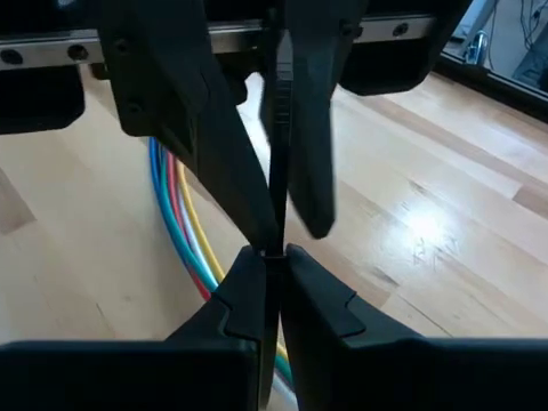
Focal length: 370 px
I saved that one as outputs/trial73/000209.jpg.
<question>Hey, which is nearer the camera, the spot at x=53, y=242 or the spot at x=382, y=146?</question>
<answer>spot at x=53, y=242</answer>
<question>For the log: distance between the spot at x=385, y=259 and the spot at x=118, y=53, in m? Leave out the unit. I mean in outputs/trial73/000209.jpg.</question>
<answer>0.182</answer>
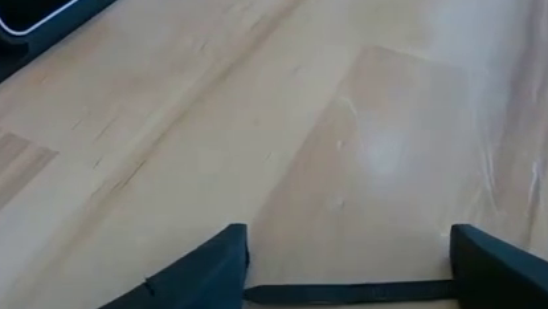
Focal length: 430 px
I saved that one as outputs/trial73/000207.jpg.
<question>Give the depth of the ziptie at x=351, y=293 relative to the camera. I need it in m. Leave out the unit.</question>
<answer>0.100</answer>
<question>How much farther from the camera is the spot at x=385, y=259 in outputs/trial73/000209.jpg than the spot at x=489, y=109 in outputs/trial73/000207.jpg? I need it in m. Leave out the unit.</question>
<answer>0.091</answer>
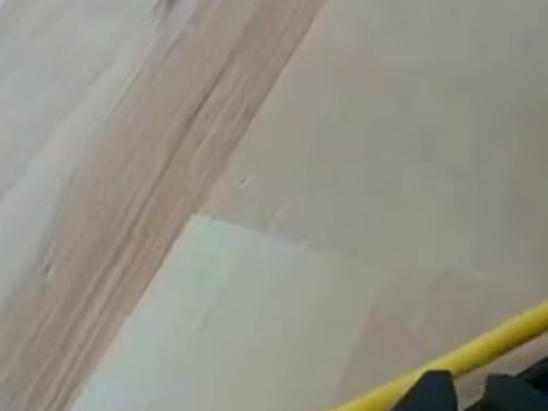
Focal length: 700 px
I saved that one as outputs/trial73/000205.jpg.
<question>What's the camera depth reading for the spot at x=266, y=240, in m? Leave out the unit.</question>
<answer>0.145</answer>
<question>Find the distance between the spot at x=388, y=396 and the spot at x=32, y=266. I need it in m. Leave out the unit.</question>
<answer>0.082</answer>
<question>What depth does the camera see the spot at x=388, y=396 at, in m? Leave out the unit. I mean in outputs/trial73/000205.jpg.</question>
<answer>0.118</answer>
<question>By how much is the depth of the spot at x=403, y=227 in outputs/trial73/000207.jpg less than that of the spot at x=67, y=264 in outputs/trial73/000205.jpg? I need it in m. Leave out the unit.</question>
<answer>0.045</answer>
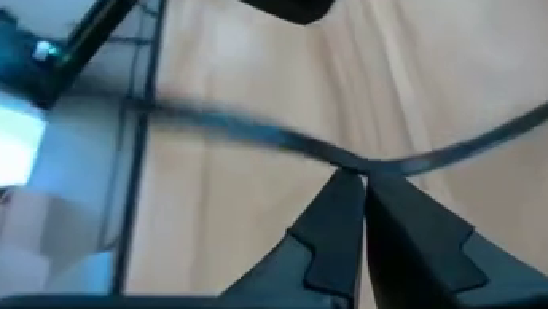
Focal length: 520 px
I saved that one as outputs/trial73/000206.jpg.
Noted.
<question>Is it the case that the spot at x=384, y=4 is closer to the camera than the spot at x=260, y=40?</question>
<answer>Yep</answer>
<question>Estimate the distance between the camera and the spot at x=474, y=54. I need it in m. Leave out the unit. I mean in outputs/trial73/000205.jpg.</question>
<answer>0.155</answer>
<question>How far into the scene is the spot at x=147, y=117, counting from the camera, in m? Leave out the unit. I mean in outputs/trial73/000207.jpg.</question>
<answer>0.143</answer>
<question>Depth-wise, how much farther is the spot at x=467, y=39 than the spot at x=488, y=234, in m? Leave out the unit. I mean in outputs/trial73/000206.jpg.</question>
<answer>0.031</answer>
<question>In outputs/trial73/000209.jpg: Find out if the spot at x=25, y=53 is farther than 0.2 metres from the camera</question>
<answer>Nope</answer>
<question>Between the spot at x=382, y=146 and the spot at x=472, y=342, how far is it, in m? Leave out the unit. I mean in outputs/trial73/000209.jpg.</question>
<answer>0.290</answer>
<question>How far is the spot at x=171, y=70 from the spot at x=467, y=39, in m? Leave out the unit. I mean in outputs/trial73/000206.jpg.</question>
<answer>0.283</answer>
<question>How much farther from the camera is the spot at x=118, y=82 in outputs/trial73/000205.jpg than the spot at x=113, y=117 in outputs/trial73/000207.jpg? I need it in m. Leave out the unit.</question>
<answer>0.034</answer>
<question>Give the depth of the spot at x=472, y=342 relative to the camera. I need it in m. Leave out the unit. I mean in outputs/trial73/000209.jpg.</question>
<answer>0.038</answer>
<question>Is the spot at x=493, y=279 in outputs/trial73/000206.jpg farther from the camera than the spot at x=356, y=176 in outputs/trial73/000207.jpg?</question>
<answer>Nope</answer>
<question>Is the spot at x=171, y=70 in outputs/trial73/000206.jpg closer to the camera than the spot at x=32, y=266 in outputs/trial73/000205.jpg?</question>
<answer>Nope</answer>
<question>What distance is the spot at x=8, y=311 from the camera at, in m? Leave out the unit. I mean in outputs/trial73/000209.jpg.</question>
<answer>0.175</answer>
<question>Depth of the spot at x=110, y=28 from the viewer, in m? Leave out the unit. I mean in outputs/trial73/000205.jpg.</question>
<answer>0.190</answer>
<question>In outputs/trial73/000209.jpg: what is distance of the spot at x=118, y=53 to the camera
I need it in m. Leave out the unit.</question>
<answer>0.104</answer>
